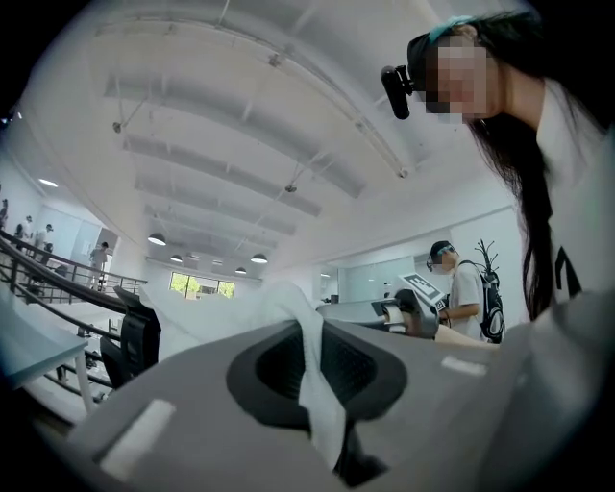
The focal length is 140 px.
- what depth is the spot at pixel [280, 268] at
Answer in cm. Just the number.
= 566.8
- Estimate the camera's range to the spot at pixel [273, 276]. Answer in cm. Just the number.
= 618.3
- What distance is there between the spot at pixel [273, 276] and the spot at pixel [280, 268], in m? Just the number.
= 0.786
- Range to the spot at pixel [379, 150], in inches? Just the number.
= 82.4
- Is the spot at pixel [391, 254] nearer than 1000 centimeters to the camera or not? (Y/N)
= Y.
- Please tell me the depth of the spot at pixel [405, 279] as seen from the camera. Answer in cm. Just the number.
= 18.6
